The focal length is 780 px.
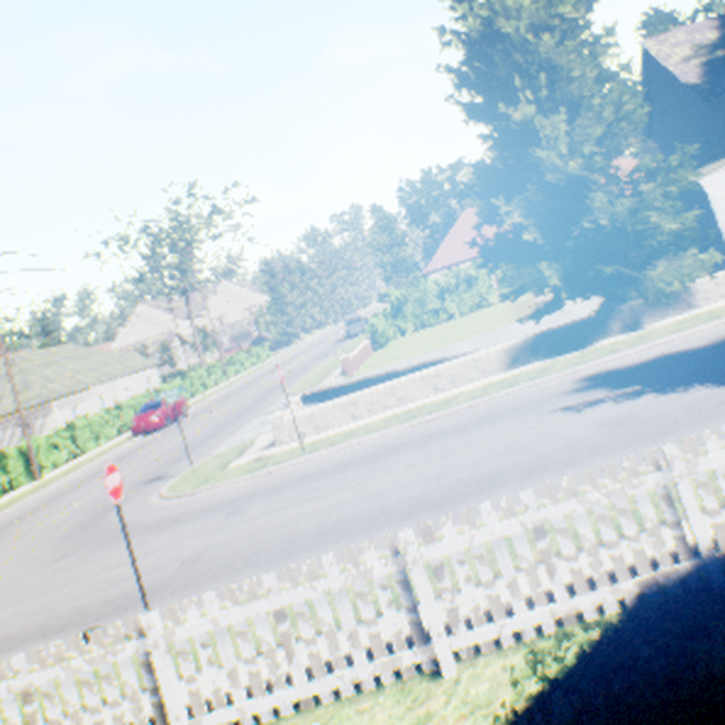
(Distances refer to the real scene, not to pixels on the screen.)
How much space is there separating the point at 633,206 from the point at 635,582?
55.4 ft

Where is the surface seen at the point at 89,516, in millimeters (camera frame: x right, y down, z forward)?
(-7649, 4034, 23810)

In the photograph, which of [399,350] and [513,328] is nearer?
[513,328]

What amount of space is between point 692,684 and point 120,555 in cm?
1332

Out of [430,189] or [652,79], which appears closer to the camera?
[652,79]

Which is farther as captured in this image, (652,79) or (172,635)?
(652,79)

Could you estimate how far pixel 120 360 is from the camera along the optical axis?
7698cm

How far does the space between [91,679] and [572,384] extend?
12637 mm

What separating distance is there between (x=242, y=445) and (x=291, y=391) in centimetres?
1277

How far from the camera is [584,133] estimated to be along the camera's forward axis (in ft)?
70.7

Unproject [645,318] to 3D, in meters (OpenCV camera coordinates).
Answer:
(8.02, -1.35, 21.97)

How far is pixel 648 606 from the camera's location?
24.5ft

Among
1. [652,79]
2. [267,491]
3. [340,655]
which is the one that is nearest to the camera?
[340,655]

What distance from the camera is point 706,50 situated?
35.7 metres

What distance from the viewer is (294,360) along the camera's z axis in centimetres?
6888

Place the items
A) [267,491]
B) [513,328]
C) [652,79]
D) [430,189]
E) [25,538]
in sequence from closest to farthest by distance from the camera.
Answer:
1. [267,491]
2. [25,538]
3. [513,328]
4. [652,79]
5. [430,189]

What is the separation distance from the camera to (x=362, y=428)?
70.9 feet

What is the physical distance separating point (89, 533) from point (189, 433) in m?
16.3

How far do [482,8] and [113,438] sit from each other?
116 feet

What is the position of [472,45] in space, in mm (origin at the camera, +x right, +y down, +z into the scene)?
(3410, -9789, 22547)

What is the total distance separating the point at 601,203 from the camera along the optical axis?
65.0 ft

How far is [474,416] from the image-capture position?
60.9 ft

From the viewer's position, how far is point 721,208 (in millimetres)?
24661
